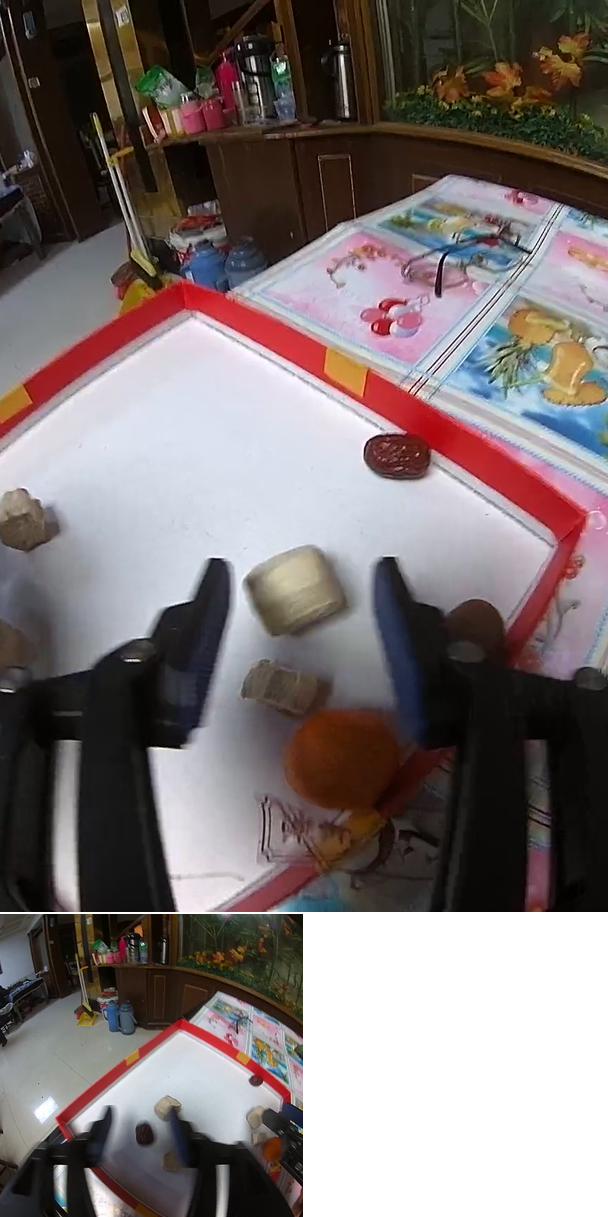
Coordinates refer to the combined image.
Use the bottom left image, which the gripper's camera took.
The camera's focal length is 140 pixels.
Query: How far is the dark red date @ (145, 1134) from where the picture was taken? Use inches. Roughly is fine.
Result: 6
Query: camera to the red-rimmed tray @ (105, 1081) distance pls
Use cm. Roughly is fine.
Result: 17
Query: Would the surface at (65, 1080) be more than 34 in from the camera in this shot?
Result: Yep.
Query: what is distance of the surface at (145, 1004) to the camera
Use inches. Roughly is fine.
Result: 55
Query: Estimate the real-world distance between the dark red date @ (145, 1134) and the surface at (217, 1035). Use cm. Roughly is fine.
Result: 27
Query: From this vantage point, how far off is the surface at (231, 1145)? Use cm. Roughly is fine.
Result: 6
